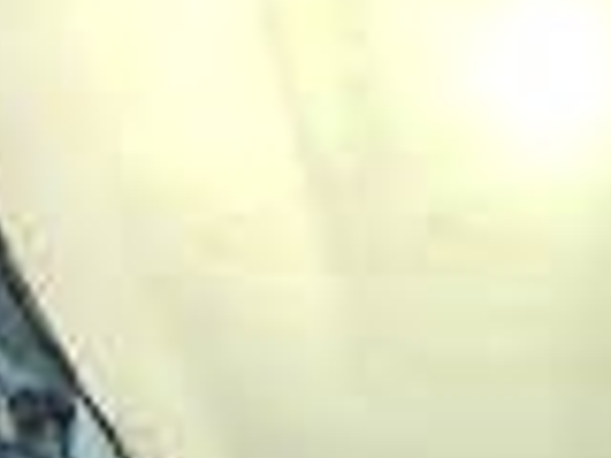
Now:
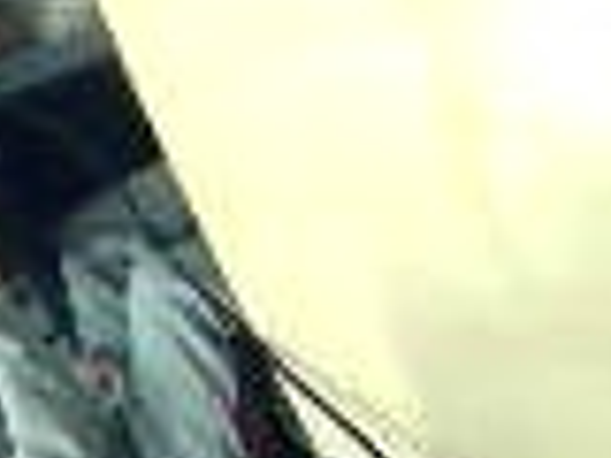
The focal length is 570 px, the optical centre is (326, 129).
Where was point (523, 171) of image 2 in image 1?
[323, 328]
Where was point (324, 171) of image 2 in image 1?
[124, 280]
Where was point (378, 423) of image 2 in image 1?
out of view
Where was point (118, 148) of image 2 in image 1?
hidden
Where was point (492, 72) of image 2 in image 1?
[273, 200]
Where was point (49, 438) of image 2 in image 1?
out of view
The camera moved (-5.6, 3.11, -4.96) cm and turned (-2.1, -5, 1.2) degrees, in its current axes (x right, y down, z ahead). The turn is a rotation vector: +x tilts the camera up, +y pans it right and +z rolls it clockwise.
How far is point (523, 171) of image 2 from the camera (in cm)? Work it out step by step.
Match in image 1: (323, 328)
Lens distortion: small
Without the rotation = (323, 328) rotated by (2.1, 5, -1.2) degrees = (377, 305)
Parallax in x = 377 - 523 = -146 px
Pixels from centre = 377 - 326 = 51 px
Depth = (focal length * move right - pixels from centre * move ahead) / parallax = (570 * (-5.6) - 51 * (-4.96)) / (-146) = (-3192 - (-252.96)) / (-146) = -2939.04 / (-146) = 20.1 cm
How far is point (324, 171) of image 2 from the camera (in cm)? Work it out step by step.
Match in image 1: (124, 280)
Lens distortion: too large to triangulate
Estimated depth: about 26.3 cm
